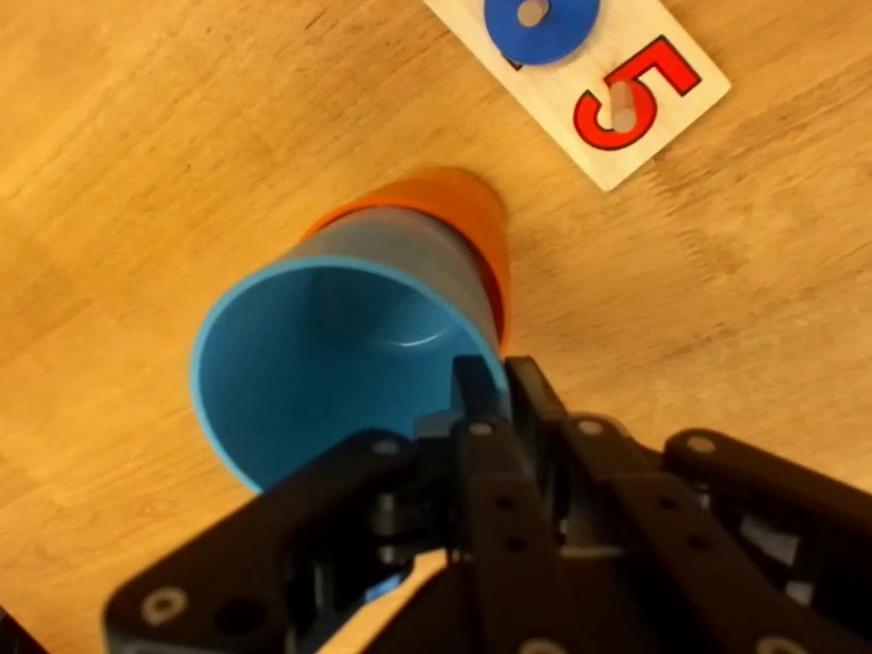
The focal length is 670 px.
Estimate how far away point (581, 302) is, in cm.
29.3
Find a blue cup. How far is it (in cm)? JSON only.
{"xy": [331, 339], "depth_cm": 23.0}
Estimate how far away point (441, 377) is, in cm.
22.8
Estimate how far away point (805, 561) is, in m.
0.10
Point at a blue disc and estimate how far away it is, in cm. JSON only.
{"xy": [540, 44], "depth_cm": 23.0}
